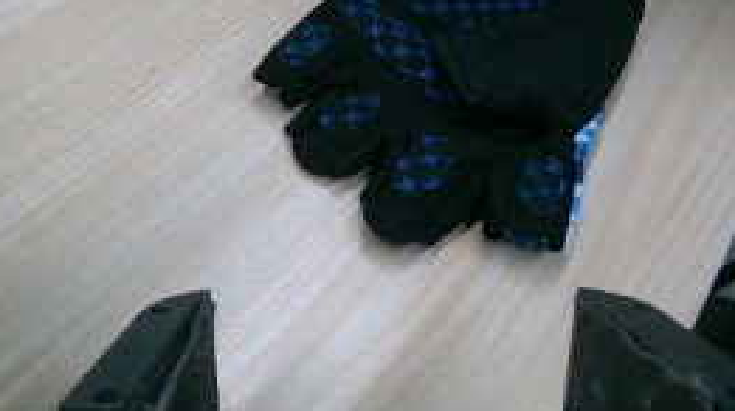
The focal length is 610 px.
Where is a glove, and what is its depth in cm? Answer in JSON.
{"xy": [451, 63], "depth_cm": 15.7}
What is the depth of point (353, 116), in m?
0.15
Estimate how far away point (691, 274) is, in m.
0.16
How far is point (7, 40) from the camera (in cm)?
16.4
